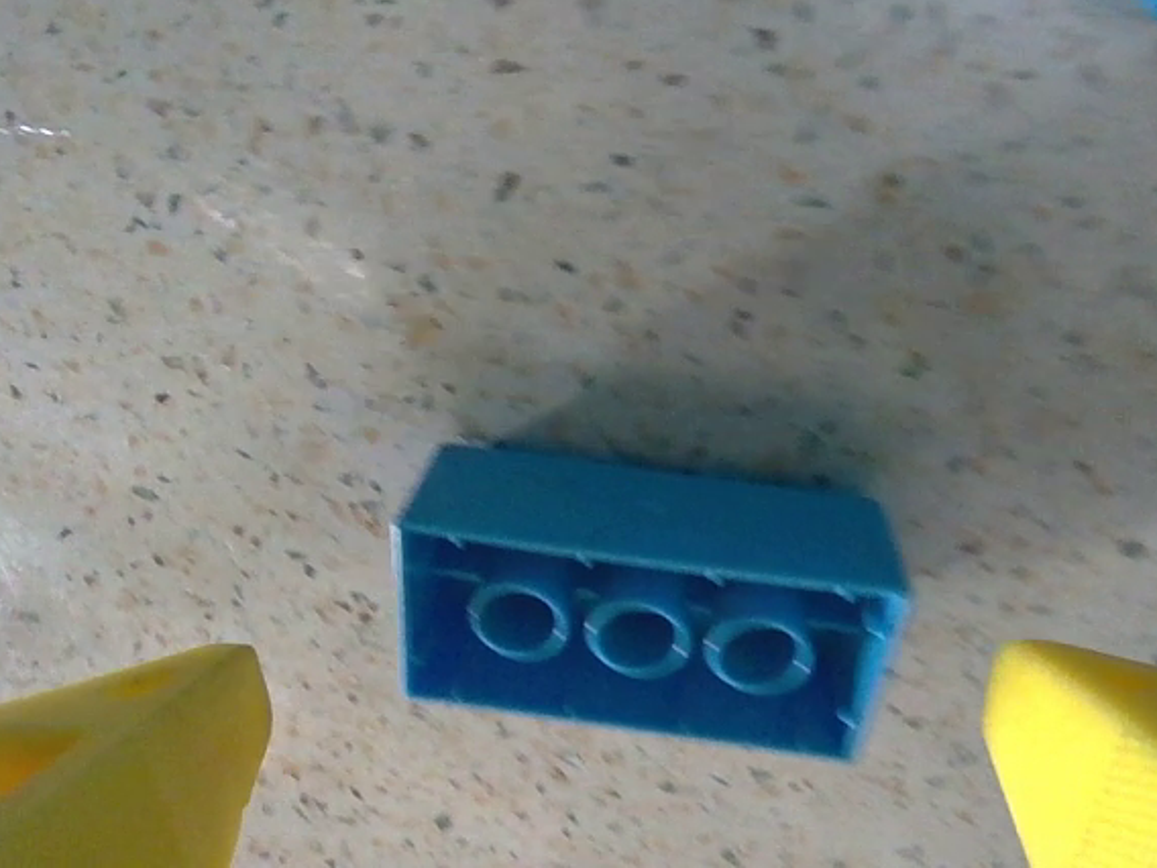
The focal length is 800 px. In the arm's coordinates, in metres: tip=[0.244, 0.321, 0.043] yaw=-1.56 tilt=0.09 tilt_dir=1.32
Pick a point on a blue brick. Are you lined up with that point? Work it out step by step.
Blue brick: pixel (650, 604)
Spot straight below the gripper: (631, 613)
Error right in the image ≈ 0.003 m
Error up in the image ≈ 0.002 m
Image right, in the arm's axes = (cos(yaw), sin(yaw)) = (cos(-1.56), sin(-1.56)) = (0.011, -1.000)
Image up, in the arm's axes = (-sin(yaw), cos(yaw)) = (1.000, 0.011)
Move = error right × image right + error up × image up = 0.003 × (0.011, -1.000) + 0.002 × (1.000, 0.011) = (0.002, -0.003) m
Target = tip + move = (0.244, 0.321) + (0.002, -0.003) = (0.246, 0.318) m
Distance to move = √(0.002² + (-0.003)²) = 0.004 m
Lined up (within 0.02 m)? 0.004 < 0.02, so yes
